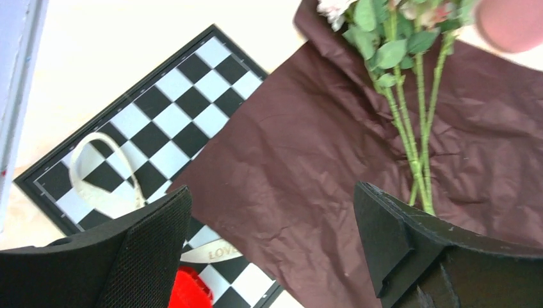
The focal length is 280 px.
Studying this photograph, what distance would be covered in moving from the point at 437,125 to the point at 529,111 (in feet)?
0.540

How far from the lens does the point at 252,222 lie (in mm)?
333

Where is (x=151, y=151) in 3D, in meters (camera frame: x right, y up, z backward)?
(-0.155, 0.003, -0.343)

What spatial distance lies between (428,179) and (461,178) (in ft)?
0.213

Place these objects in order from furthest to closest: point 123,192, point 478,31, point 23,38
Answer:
point 478,31, point 23,38, point 123,192

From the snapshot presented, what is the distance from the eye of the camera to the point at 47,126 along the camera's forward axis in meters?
0.352

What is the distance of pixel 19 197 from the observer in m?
0.329

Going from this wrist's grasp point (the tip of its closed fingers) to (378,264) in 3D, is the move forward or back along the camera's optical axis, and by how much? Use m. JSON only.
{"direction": "back", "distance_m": 0.034}

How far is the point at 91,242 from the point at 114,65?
1.263ft

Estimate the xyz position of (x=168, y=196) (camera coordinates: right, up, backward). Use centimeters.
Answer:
(-4.8, -1.9, -12.4)

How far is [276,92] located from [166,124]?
0.152 meters

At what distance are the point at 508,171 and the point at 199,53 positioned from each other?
0.495m

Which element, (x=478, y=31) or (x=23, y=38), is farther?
(x=478, y=31)

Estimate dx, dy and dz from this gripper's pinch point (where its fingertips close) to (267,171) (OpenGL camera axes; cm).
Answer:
(-1.0, -0.2, -20.2)

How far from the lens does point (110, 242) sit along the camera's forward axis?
0.074m

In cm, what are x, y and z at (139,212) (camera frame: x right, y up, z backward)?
(-5.0, -2.1, -10.1)

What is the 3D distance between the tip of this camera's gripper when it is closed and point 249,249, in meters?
0.204

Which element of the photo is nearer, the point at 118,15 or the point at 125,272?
the point at 125,272

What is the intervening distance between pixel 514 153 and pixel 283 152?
0.367 meters

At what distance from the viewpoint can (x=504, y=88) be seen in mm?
450

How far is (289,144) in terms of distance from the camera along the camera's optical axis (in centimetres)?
36.6

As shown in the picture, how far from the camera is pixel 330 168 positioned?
365mm

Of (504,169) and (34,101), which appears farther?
(504,169)

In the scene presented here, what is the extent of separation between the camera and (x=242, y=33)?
0.420 meters

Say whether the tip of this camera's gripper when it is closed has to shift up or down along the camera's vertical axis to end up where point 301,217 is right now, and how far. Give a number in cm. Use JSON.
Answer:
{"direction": "down", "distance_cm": 5.9}

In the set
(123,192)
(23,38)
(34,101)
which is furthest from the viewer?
(23,38)

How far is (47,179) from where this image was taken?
12.61 inches
